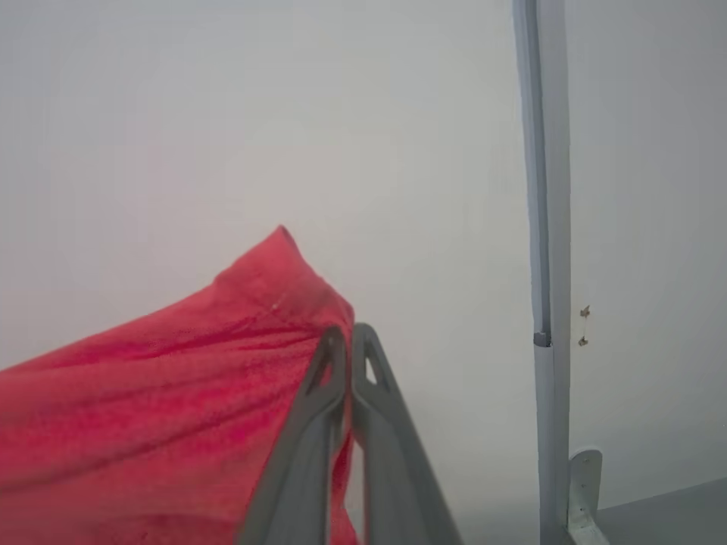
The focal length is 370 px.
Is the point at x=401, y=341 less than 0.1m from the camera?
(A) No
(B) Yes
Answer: (A)
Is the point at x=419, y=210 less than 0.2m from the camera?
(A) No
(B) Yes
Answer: (A)
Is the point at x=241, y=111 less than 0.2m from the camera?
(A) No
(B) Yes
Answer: (A)
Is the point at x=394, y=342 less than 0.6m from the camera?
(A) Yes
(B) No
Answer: (A)
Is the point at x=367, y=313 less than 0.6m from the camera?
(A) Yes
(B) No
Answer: (A)
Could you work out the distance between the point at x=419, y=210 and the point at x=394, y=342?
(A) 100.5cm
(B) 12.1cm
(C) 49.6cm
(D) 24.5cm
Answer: (B)
